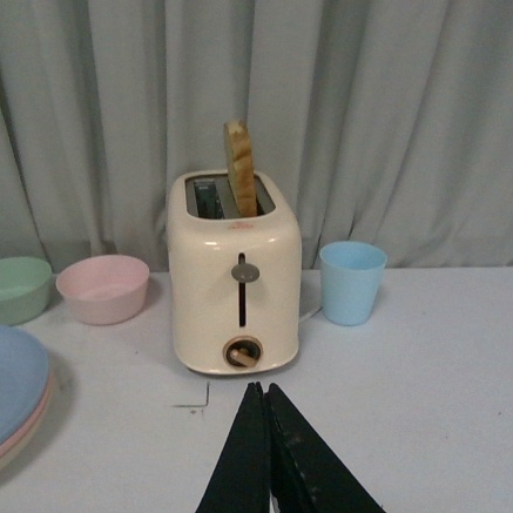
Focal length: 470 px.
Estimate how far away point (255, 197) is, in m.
0.48
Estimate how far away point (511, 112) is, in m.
0.56
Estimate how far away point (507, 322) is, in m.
0.57
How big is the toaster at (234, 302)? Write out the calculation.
True span ~ 18.2 cm
Opposite edges: (234, 200), (234, 375)
Span in pixels = 375 - 200 = 175 px
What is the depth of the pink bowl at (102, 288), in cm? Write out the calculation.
True span ~ 11.4 cm
Opposite edges: (58, 289), (146, 289)
Span in pixels = 146 - 58 = 88 px
Depth = focal length * true span / span in pixels = 470 * 11.4 / 88 = 60.9 cm
